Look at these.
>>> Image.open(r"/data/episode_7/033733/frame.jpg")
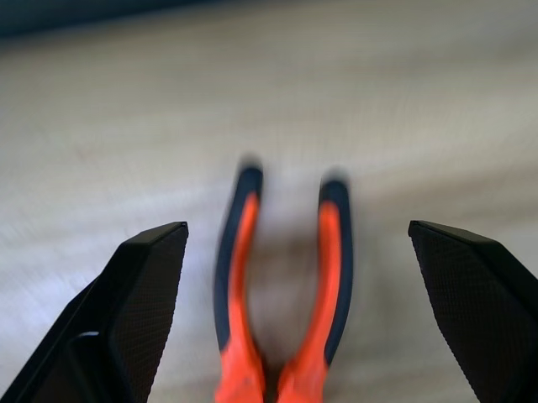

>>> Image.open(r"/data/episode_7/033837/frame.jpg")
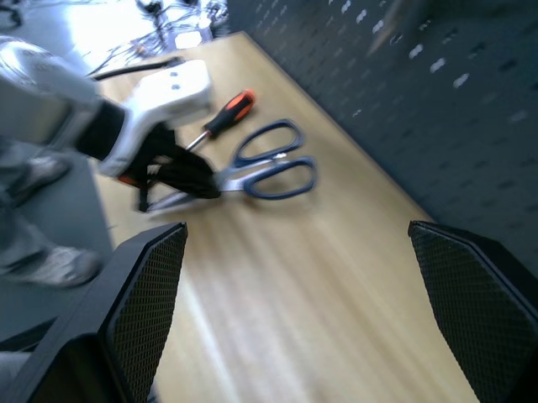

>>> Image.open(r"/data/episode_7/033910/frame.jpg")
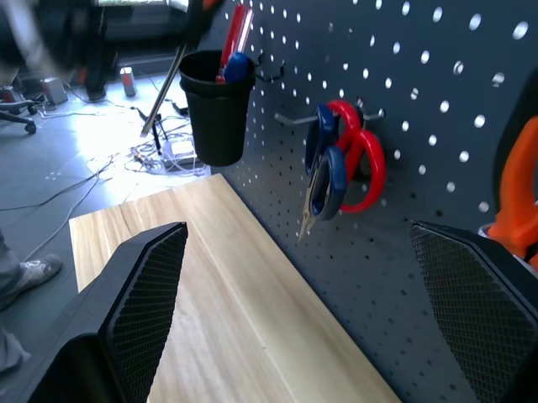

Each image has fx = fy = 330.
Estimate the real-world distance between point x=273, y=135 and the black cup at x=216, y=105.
approx. 9.9 cm

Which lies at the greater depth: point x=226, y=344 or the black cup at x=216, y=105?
point x=226, y=344

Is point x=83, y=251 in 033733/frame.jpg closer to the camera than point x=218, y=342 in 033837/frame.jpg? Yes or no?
yes

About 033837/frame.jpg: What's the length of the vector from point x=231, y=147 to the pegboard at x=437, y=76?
approx. 23.0 cm

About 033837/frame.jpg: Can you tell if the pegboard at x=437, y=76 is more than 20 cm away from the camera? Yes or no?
yes

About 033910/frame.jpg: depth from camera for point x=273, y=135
approx. 41.8 cm

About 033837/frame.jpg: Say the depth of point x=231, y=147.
approx. 40.2 cm

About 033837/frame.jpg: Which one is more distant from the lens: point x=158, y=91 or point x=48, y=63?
point x=158, y=91

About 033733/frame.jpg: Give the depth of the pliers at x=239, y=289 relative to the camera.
approx. 14.9 cm

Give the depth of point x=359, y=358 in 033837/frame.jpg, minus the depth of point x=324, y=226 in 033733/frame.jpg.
11.0 cm

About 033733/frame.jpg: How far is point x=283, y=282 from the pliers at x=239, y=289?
approx. 2.2 cm

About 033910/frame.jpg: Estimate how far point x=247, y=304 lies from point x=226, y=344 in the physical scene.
approx. 6.1 cm

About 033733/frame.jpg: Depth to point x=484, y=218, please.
approx. 16.3 cm

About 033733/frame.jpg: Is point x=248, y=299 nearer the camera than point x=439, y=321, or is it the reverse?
point x=439, y=321

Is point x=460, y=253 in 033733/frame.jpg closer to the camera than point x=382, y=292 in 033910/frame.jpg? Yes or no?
yes

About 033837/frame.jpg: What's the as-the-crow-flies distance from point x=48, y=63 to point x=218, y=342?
approx. 23.8 cm

